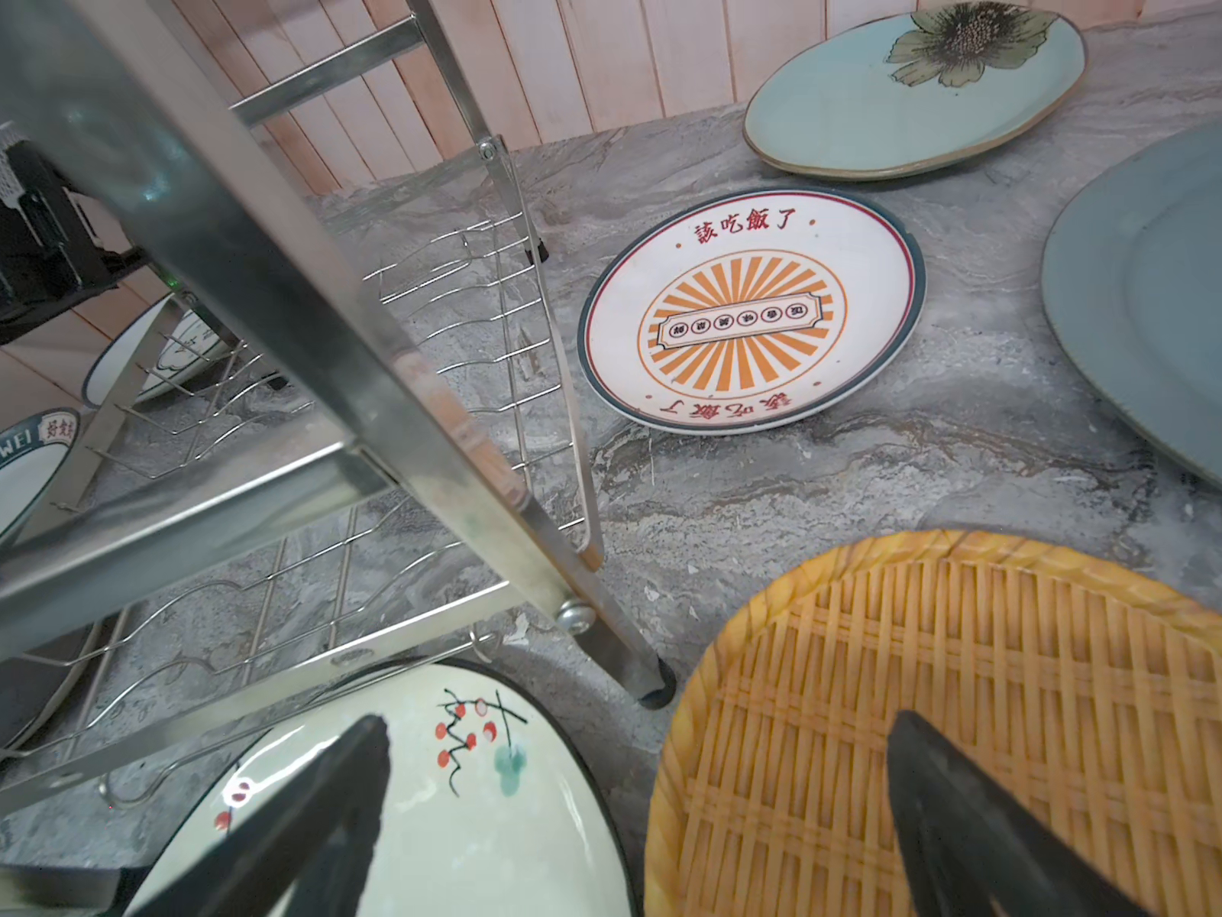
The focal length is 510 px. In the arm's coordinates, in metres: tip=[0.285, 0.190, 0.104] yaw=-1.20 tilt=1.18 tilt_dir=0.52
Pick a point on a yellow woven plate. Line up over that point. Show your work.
Yellow woven plate: pixel (1010, 698)
Where the gripper would land: (713, 801)
Gap right in the image ≈ 0.087 m
Gap up in the image ≈ 0.021 m
Image right, in the arm's axes = (cos(yaw), sin(yaw)) = (cos(-1.20), sin(-1.20)) = (0.362, -0.932)
Image up, in the arm's axes = (-sin(yaw), cos(yaw)) = (0.932, 0.362)
Move = gap right × image right + gap up × image up = 0.087 × (0.362, -0.932) + 0.021 × (0.932, 0.362) = (0.051, -0.073) m
Goal = tip + move = (0.285, 0.190) + (0.051, -0.073) = (0.336, 0.117) m
Distance to move = √(0.051² + (-0.073)²) = 0.089 m
Lined up to begin with (within 0.02 m)? 0.089 ≥ 0.02, so no
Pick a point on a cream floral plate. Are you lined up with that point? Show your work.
Cream floral plate: pixel (429, 818)
Where the gripper would land: (713, 801)
Gap right in the image ≈ -0.109 m
Gap up in the image ≈ 0.002 m
Image right, in the arm's axes = (cos(yaw), sin(yaw)) = (cos(-1.20), sin(-1.20)) = (0.362, -0.932)
Image up, in the arm's axes = (-sin(yaw), cos(yaw)) = (0.932, 0.362)
Move = gap right × image right + gap up × image up = -0.109 × (0.362, -0.932) + 0.002 × (0.932, 0.362) = (-0.038, 0.102) m
Goal = tip + move = (0.285, 0.190) + (-0.038, 0.102) = (0.247, 0.292) m
Distance to move = √((-0.038)² + 0.102²) = 0.109 m
Lined up (within 0.02 m)? 0.109 ≥ 0.02, so no
